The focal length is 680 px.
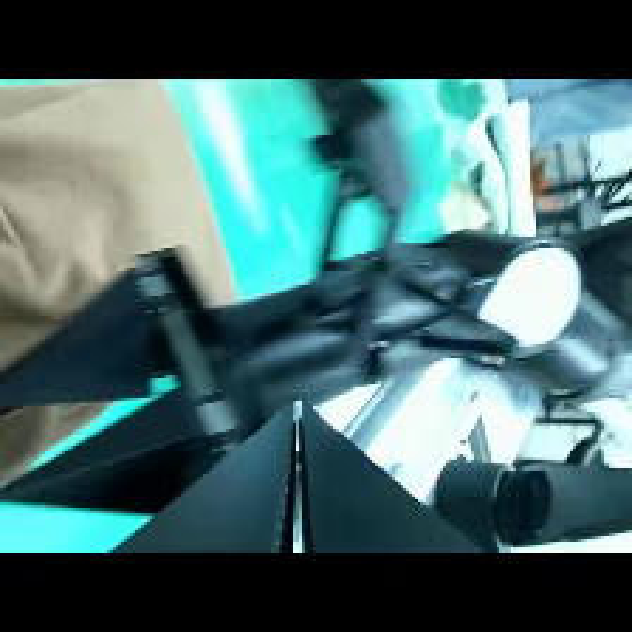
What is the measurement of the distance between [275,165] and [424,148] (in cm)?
31.2

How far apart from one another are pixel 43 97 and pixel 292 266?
0.270 metres

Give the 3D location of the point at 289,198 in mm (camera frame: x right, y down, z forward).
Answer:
(-5, -118, 621)

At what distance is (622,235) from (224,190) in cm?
136.6

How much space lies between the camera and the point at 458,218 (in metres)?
0.879

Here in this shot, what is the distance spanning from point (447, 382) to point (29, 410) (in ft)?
1.957

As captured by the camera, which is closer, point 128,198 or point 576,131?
point 128,198

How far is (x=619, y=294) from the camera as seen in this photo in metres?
1.651

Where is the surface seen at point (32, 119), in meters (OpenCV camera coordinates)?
(-0.161, -0.127, 0.415)

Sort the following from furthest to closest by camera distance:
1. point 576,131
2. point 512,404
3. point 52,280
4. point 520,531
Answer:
1. point 576,131
2. point 512,404
3. point 520,531
4. point 52,280

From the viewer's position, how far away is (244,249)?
570mm

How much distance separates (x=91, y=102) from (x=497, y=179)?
55.9 centimetres

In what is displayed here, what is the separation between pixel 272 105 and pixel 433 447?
45.7cm

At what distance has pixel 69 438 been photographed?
16.98 inches

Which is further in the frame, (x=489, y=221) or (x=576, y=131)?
(x=576, y=131)

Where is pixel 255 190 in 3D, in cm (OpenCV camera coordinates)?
(-3.4, -11.7, 58.2)

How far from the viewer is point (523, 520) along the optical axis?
740 mm

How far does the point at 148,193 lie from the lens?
487mm

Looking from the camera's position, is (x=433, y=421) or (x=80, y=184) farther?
(x=433, y=421)

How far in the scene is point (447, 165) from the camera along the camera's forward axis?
34.83 inches

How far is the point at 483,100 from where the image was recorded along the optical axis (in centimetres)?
100.7

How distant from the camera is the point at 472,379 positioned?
3.130 feet

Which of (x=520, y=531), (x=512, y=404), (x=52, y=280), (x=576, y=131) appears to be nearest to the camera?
(x=52, y=280)
